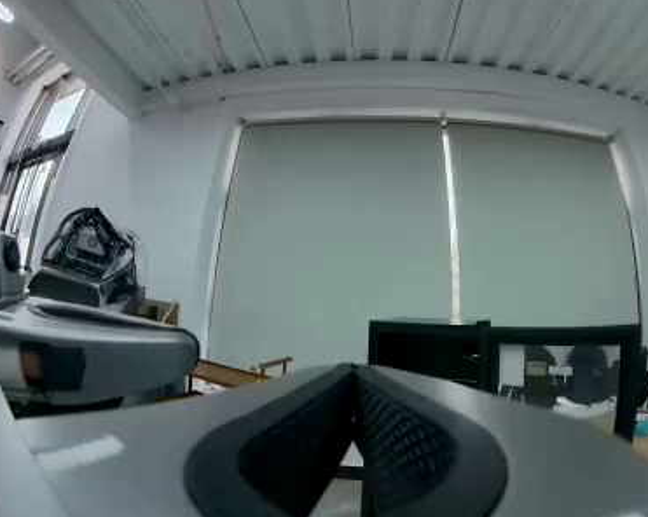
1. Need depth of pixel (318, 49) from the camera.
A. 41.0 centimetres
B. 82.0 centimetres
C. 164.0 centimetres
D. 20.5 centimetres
C. 164.0 centimetres
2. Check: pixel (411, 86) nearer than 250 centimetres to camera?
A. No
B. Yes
B. Yes
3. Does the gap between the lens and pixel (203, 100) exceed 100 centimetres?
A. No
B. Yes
B. Yes
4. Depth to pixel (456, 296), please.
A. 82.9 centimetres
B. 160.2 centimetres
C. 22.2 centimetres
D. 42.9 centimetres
B. 160.2 centimetres
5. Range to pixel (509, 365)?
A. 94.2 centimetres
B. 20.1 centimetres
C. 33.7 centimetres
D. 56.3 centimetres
D. 56.3 centimetres
